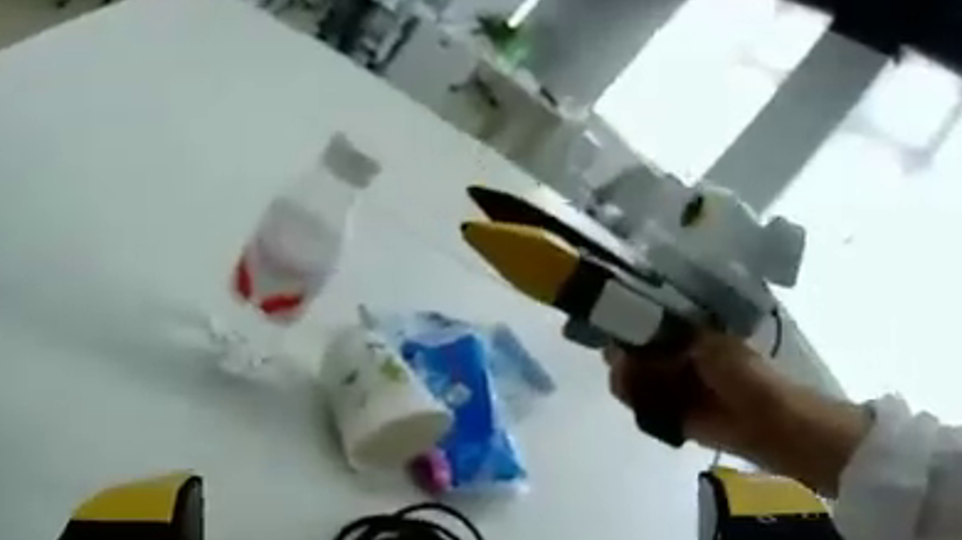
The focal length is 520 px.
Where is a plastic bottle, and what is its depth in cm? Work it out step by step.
Position in the image: (287, 265)
Edge pixels: (252, 233), (329, 277)
Size in the image = sqrt((329 - 252)^2 + (277 - 233)^2) = 89 px
Actual size ≈ 5.0 cm
Distance from the camera = focal length * actual size / size in the image = 520 * 5.0 / 89 = 29.2 cm
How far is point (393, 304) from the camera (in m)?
0.507
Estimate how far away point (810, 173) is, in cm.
243.4
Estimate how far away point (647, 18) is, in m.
4.425
